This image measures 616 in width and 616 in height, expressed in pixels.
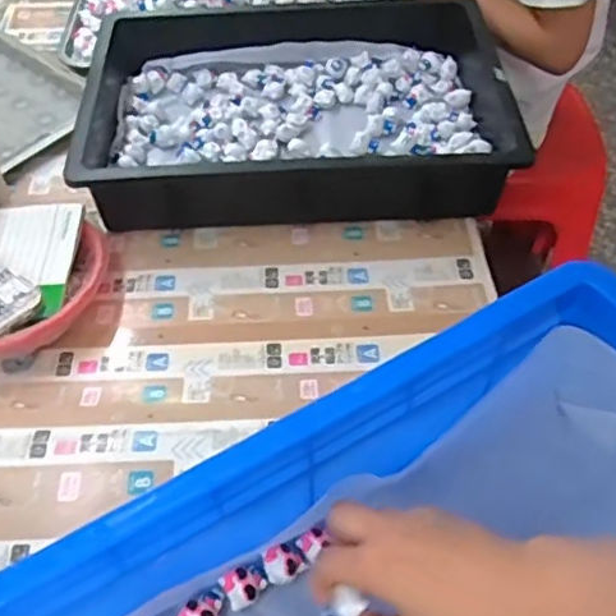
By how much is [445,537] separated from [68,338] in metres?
0.416

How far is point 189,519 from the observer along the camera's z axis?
0.405 metres

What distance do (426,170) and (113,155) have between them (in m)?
0.343

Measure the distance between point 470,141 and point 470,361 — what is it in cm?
36.2

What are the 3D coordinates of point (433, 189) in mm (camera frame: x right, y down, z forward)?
(123, -116, 720)

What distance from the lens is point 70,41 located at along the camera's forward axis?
0.959m

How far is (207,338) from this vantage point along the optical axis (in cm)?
66.4

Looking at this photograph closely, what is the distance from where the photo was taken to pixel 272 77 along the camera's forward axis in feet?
2.920

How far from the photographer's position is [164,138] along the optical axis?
2.694ft

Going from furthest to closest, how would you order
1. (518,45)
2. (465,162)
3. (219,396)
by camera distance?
(518,45), (465,162), (219,396)

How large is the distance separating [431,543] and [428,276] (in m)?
0.367

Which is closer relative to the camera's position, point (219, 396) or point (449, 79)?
point (219, 396)

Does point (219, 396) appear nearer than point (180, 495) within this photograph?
No

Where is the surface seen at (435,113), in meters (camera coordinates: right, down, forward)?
(0.143, -0.220, 0.826)

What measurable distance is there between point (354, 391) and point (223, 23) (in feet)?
2.007

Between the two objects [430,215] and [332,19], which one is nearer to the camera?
[430,215]

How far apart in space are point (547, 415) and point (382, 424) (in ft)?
0.580

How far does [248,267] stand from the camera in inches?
28.43

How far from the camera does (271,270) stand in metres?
0.716

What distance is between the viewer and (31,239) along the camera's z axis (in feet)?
2.263

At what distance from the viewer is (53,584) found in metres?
0.382

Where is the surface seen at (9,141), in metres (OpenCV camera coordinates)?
(-0.357, -0.200, 0.850)

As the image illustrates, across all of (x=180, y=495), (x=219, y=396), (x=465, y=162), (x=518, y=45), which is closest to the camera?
(x=180, y=495)
